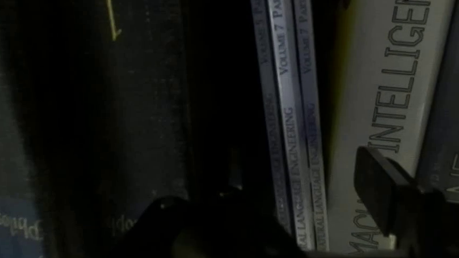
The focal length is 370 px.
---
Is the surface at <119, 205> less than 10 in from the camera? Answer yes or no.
Yes.

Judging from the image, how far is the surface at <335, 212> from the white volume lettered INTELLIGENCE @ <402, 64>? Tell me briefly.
Roughly 3.3 in in a straight line.

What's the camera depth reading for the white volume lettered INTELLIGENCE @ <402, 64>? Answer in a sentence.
That's 6.7 in.

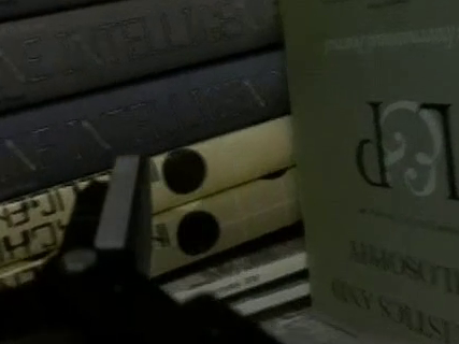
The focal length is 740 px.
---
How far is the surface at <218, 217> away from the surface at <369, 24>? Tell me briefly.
Approximately 5.0 in.

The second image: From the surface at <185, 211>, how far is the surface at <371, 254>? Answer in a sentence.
That's roughly 3.7 in.

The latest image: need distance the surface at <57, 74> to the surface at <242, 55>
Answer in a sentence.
It's about 3.7 in.

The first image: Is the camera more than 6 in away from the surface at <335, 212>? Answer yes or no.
Yes.

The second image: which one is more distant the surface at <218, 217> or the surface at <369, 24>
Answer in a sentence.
The farther one is the surface at <218, 217>.

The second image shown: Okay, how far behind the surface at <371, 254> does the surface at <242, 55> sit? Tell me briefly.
1.9 in behind.

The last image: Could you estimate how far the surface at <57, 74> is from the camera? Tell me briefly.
Depth: 13.1 in.

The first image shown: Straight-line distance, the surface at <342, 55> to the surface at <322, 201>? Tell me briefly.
2.9 in

